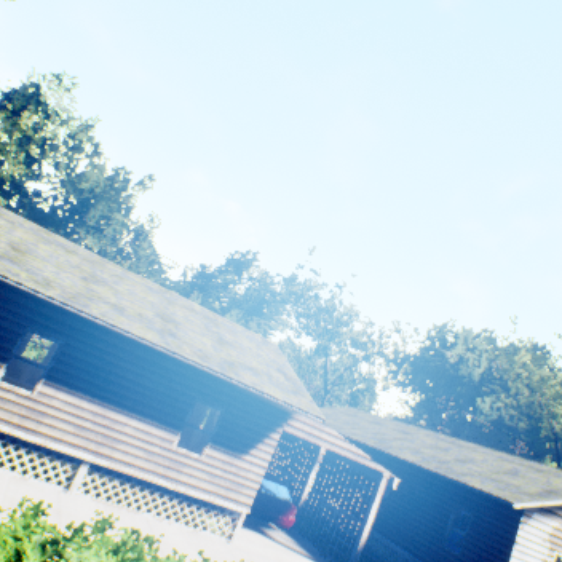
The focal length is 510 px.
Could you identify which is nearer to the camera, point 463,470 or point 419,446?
point 463,470

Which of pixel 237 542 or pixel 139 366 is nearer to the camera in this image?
pixel 139 366

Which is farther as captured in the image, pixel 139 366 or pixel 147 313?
pixel 147 313

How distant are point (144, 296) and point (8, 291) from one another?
15.2 ft

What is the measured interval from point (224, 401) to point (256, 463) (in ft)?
7.49

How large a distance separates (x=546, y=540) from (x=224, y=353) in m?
13.2

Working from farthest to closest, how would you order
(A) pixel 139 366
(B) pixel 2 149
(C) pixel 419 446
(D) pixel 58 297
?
(B) pixel 2 149, (C) pixel 419 446, (A) pixel 139 366, (D) pixel 58 297

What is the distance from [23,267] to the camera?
553 inches

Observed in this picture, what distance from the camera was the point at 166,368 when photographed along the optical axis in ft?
50.6

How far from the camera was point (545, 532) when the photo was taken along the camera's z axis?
17.5m

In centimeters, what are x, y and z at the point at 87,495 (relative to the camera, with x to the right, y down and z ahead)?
(-524, 590, 1444)

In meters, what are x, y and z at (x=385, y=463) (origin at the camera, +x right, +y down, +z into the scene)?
(5.17, 8.92, 24.50)

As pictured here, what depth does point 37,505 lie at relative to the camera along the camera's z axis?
5568mm

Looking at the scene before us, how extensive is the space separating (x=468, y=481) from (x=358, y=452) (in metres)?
4.54

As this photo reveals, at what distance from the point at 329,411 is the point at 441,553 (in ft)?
53.1

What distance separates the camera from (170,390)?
15414 mm

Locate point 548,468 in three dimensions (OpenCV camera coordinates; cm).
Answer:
(1197, 839, 2188)

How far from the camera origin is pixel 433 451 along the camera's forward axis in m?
23.8

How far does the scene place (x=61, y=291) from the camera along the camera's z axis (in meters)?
13.9

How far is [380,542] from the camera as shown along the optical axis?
22.5 metres

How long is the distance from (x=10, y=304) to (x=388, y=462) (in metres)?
18.0

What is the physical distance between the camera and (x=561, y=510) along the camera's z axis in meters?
17.9

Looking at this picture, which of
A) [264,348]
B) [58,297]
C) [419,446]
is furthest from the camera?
[419,446]
